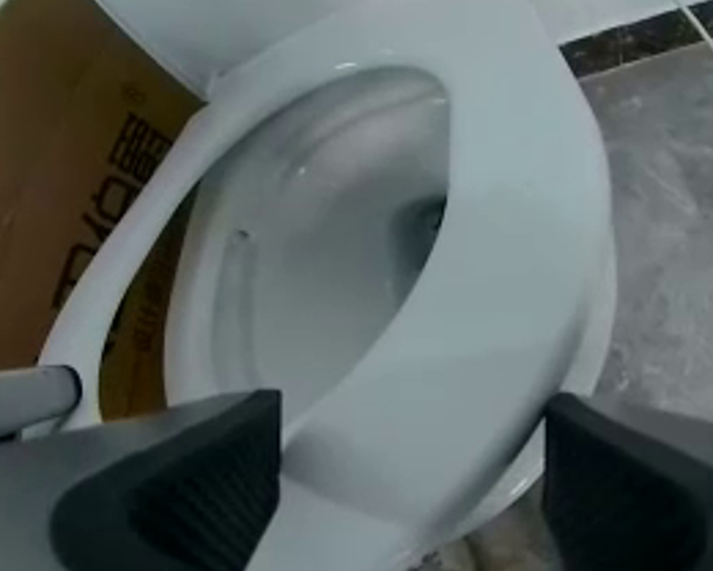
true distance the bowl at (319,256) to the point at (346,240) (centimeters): 3.9
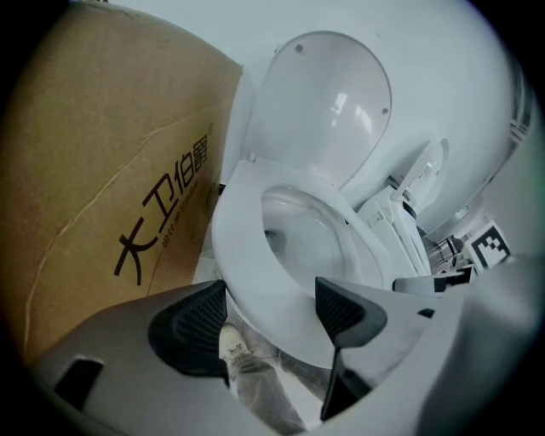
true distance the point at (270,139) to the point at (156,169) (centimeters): 26.3
